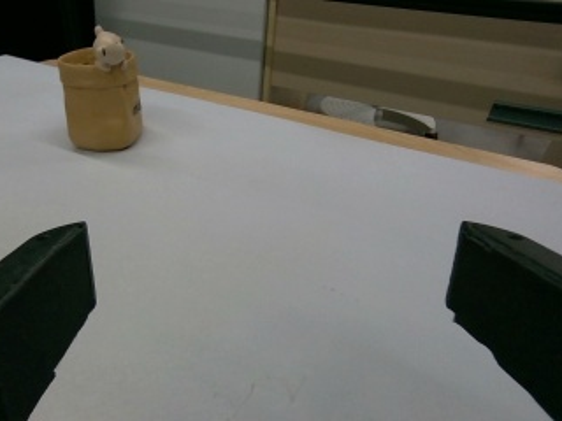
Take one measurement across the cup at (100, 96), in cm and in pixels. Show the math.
True size: about 7.3 cm
Endpoints: (98, 66), (104, 150)
Size in the image = sqrt((104 - 98)^2 + (150 - 66)^2) = 84 px
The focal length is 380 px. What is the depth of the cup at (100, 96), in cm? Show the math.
Depth = focal length * true size / size in the image = 380 * 7.3 / 84 = 33.0 cm
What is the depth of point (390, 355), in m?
0.191
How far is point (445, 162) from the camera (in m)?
0.371
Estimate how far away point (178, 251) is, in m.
0.248
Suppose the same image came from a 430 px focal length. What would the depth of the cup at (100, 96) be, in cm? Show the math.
Depth = focal length * true size / size in the image = 430 * 7.3 / 84 = 37.4 cm
